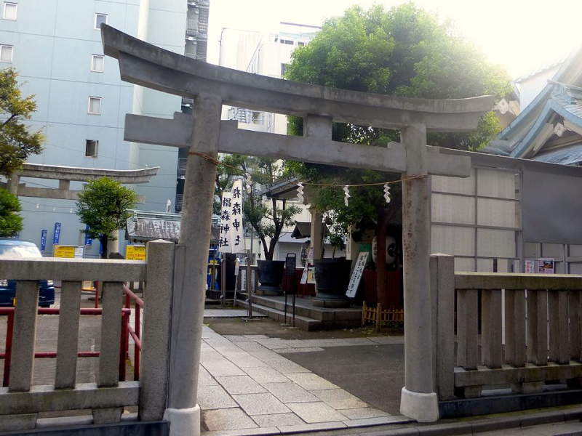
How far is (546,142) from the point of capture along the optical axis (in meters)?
13.1

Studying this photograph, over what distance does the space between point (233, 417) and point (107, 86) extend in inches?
1302

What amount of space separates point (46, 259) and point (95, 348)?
18.4ft

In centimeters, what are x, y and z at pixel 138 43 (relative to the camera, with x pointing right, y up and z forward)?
(-161, 185, 539)

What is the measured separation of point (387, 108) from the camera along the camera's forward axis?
6727 millimetres

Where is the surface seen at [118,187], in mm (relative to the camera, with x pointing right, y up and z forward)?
(-8340, 1458, 24627)

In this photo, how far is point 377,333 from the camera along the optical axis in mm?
12925

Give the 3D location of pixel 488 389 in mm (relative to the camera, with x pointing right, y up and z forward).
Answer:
(2794, -2433, 7183)

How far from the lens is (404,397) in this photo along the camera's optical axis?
21.1ft

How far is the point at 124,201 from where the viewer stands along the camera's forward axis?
25064mm

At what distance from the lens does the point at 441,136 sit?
1285 centimetres

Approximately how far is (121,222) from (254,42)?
37.7 m

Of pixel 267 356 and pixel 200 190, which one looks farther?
pixel 267 356

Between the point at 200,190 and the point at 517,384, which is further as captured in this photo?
the point at 517,384

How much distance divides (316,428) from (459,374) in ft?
6.71

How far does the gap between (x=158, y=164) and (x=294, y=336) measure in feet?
93.8

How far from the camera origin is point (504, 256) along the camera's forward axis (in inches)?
365

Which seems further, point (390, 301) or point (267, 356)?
point (390, 301)

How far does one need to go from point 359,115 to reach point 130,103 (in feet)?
103

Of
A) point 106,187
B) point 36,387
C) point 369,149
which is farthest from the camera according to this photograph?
point 106,187

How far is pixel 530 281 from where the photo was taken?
23.3ft

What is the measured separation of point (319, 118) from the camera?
21.3ft

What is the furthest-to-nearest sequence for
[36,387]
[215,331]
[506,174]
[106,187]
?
[106,187]
[215,331]
[506,174]
[36,387]
